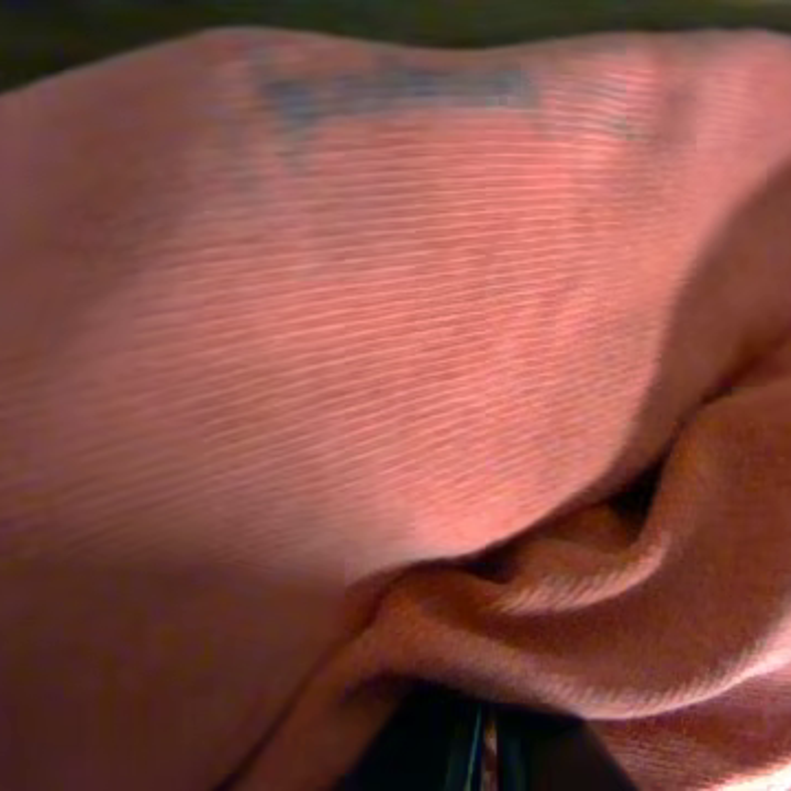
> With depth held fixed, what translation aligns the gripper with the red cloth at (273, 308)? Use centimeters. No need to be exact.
2 to the left, then 5 up
